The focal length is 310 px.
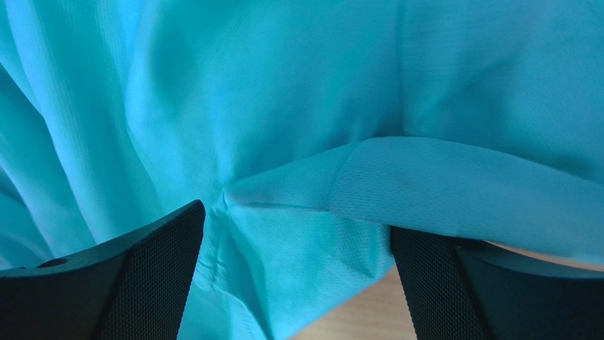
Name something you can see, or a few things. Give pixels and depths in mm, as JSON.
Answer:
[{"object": "cloth", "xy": [269, 92], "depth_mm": 140}]

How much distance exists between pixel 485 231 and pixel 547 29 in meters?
0.07

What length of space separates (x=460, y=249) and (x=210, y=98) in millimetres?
123

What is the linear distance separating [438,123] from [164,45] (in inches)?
5.05

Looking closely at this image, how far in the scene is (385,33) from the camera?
4.69 inches

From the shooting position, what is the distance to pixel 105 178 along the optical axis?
172mm

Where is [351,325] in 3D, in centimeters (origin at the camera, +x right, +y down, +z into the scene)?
(3.4, 9.8, 19.0)

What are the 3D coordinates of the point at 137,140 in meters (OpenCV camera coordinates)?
(-0.087, -0.016, 0.164)

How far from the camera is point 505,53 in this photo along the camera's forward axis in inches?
4.36

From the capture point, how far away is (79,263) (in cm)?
7.5

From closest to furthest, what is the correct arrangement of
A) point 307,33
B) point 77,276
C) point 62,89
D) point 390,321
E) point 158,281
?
1. point 77,276
2. point 158,281
3. point 307,33
4. point 62,89
5. point 390,321

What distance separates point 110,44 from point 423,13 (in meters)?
0.15

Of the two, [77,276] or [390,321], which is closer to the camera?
[77,276]

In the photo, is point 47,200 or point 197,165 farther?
point 47,200

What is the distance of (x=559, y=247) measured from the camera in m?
0.10

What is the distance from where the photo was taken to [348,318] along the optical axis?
0.19 m

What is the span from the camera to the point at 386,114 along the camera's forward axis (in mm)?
134

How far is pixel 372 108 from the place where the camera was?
134 millimetres
